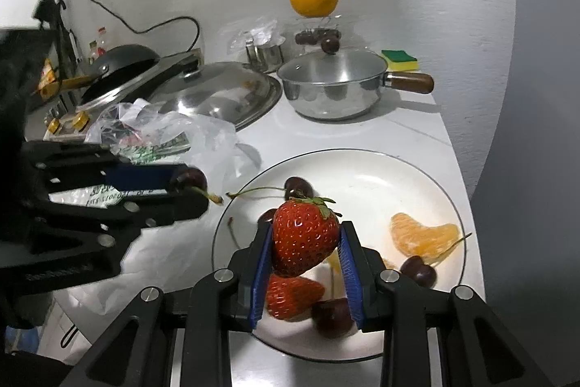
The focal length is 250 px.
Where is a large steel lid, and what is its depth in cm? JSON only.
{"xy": [228, 91], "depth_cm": 39.6}
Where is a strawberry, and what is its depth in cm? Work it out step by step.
Position in the image: (305, 227)
Edge pixels: (273, 237), (338, 237)
Span in pixels = 338 − 273 = 65 px
True span ≈ 2.9 cm
Depth = focal length × true span / span in pixels = 250 × 2.9 / 65 = 11.2 cm
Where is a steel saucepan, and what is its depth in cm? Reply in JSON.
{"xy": [341, 85], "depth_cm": 30.2}
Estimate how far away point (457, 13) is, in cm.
44.2
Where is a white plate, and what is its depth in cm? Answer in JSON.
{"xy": [370, 187], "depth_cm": 22.8}
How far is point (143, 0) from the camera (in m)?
0.594
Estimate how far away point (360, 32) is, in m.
0.551
